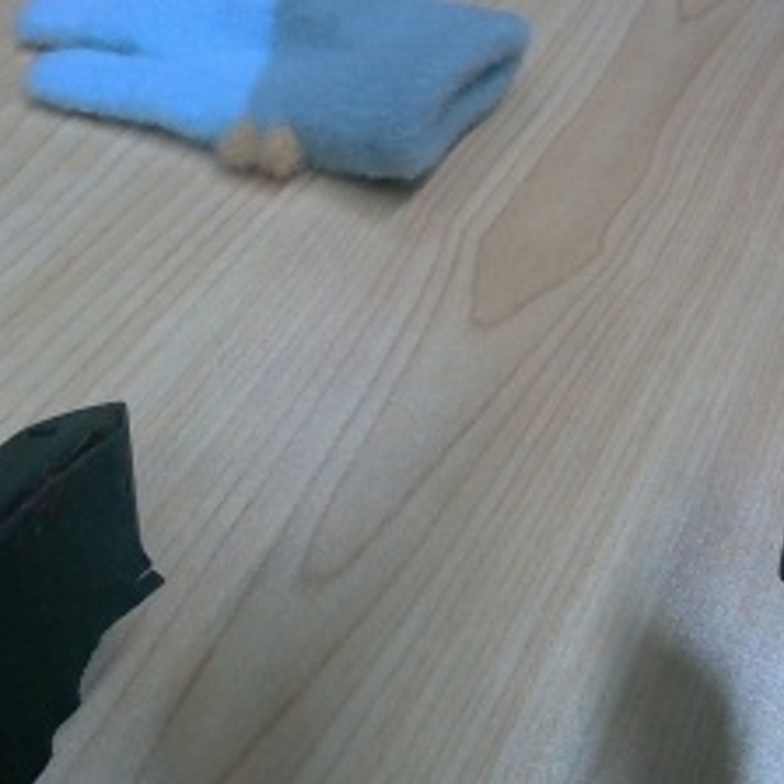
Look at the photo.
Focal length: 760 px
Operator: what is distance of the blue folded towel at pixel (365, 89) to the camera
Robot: That's 15.9 cm.
